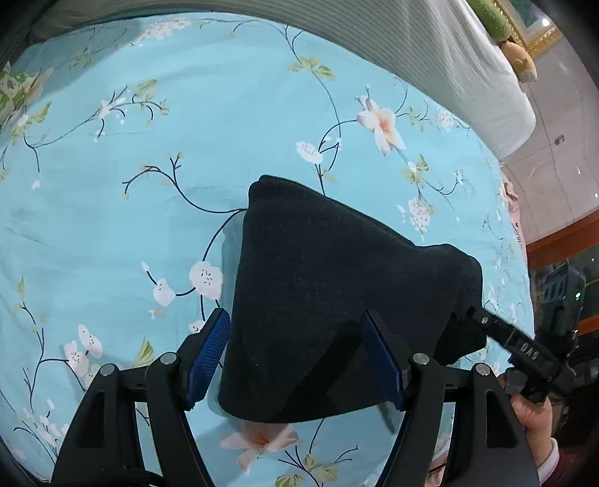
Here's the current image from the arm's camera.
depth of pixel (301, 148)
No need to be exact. Around 24 cm
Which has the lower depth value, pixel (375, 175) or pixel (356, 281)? Pixel (356, 281)
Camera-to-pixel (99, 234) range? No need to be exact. Around 14 cm
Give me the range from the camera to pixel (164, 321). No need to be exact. Around 15 cm
